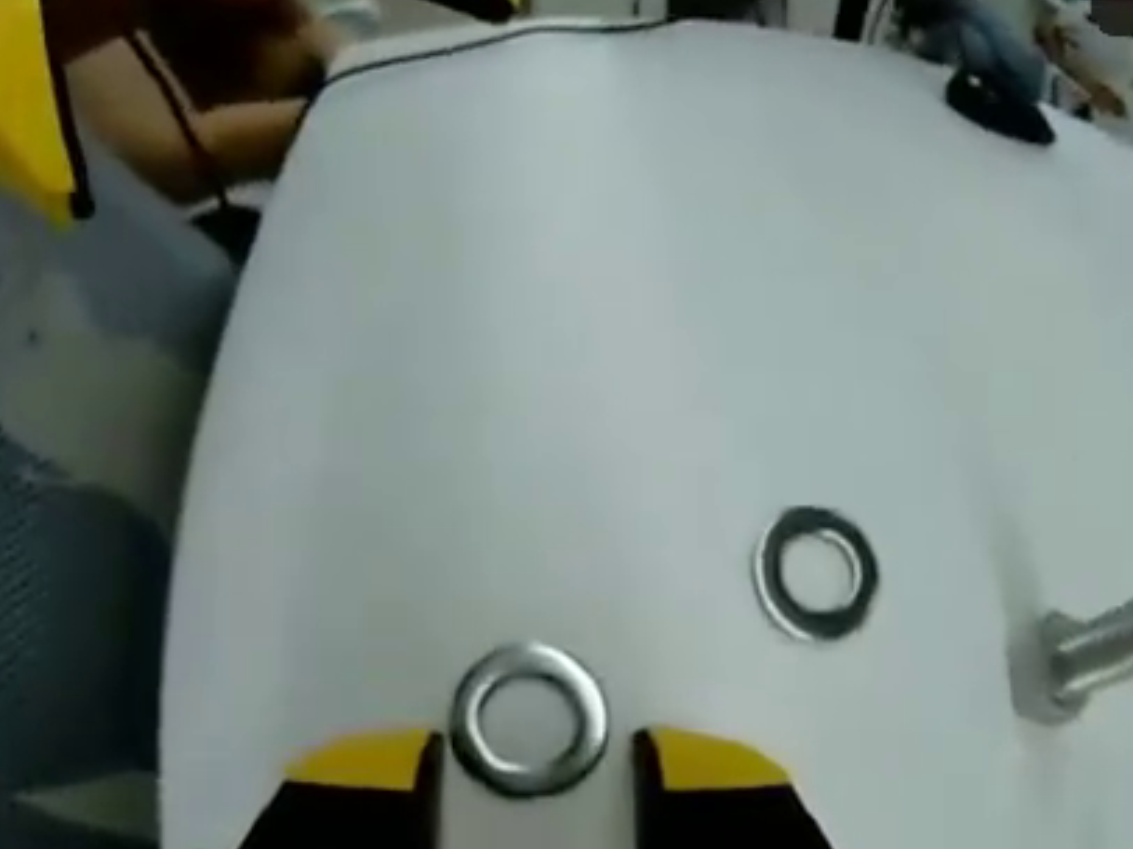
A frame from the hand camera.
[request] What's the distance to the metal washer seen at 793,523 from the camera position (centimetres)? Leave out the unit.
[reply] 14.4
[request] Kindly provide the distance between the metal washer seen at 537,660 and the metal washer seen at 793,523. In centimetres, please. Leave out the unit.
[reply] 7.5
